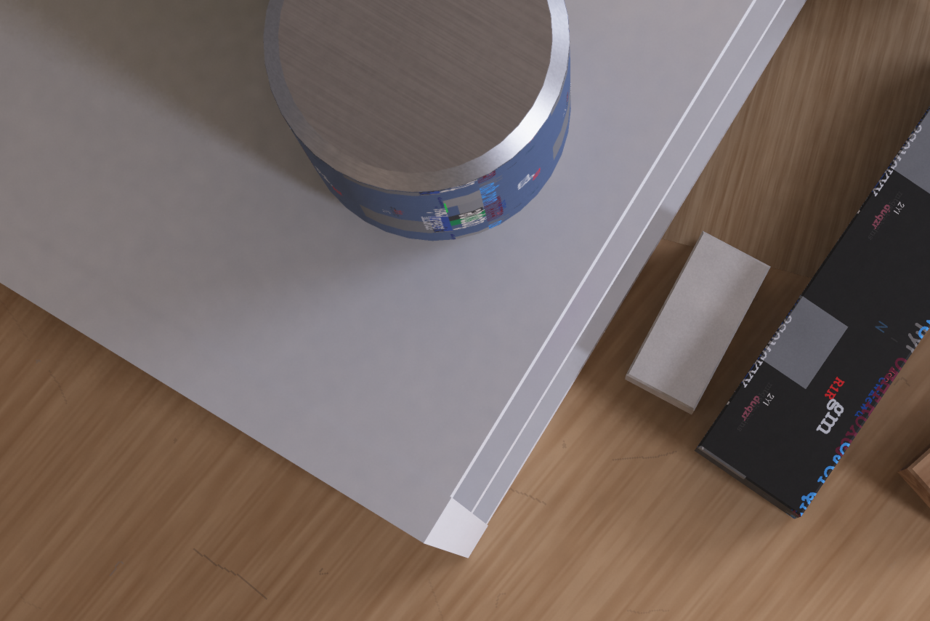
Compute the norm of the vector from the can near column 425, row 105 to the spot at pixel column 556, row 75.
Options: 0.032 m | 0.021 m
0.032 m
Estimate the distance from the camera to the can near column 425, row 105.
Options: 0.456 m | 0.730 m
0.730 m
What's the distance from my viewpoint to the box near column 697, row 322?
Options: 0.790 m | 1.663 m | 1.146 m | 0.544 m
1.146 m
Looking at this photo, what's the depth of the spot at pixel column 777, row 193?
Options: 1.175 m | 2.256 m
1.175 m
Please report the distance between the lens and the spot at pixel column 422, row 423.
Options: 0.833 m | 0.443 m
0.833 m
